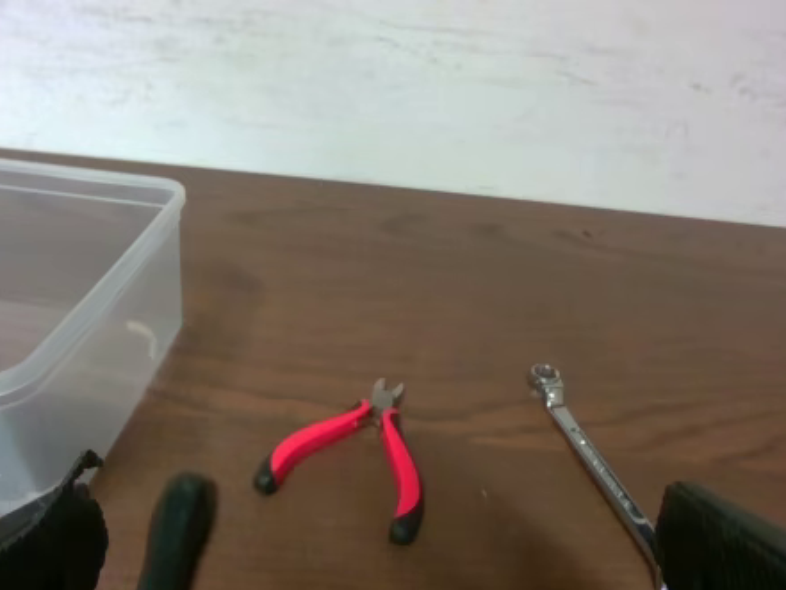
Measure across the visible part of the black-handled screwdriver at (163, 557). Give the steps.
True span ≈ 2.1 cm
Edge pixels: (146, 553), (195, 565)
Span in the image = √((195 - 146)² + (565 - 553)²) = 50 px
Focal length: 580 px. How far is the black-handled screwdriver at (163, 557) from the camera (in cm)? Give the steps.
Distance = focal length × true span / span in the image = 580 × 2.1 / 50 = 24.4 cm
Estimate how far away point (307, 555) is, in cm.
26.4
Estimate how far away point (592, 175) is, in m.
0.567
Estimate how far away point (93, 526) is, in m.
0.093
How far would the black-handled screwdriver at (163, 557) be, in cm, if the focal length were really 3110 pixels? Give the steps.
Distance = focal length × true span / span in the image = 3110 × 2.1 / 50 = 130.6 cm
